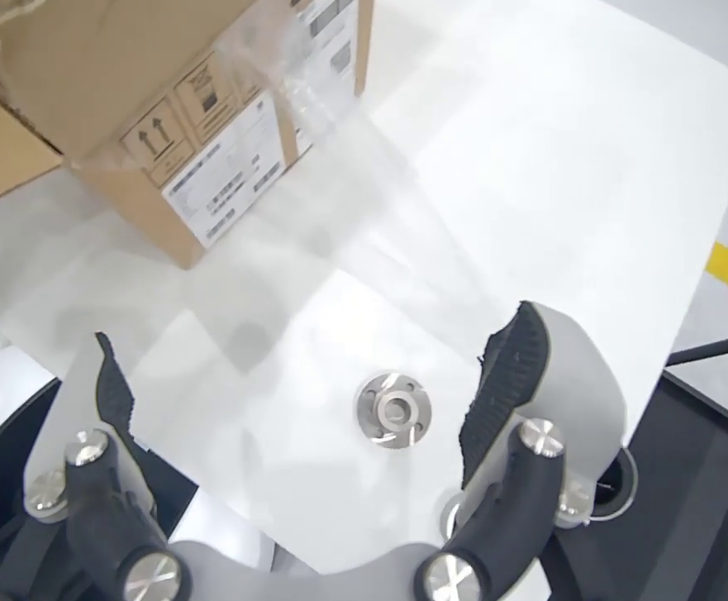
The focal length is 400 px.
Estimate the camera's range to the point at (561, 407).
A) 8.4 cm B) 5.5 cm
A)
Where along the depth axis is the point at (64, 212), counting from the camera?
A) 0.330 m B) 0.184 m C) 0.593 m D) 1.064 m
A)
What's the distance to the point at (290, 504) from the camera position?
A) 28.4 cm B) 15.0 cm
A)
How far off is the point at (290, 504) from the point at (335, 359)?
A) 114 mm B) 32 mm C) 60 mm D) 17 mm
A)
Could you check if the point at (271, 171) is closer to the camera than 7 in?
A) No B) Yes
A)
